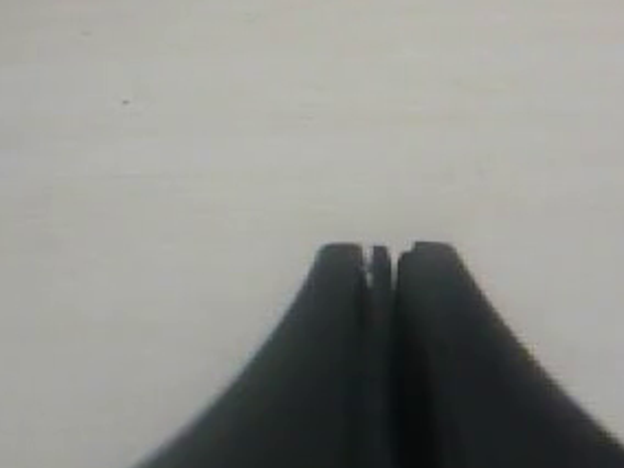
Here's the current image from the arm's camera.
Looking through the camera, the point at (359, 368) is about 89 millimeters away.
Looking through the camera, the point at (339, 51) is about 496 millimeters away.
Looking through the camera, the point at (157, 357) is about 365 millimeters away.
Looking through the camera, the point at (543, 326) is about 360 millimeters away.
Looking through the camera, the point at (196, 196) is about 425 millimeters away.
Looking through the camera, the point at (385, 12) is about 520 millimeters away.
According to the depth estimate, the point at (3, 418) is 352 millimeters from the camera.
